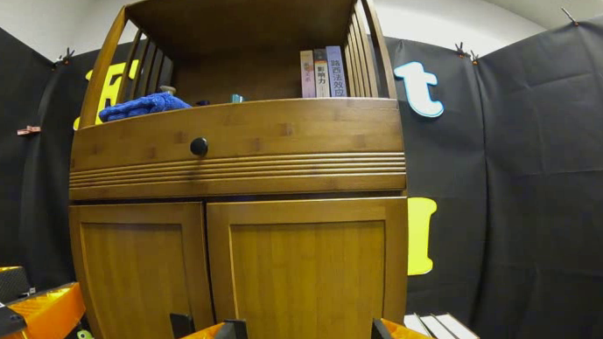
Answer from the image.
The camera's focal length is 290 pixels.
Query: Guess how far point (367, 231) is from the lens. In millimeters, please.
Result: 351 millimeters
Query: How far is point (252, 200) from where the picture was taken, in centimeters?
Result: 37.0 centimeters
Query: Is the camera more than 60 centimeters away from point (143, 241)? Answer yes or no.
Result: No
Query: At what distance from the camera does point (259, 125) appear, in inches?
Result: 15.3 inches
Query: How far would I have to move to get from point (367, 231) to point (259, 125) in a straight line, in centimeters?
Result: 22.2 centimeters
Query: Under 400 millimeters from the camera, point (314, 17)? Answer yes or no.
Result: No
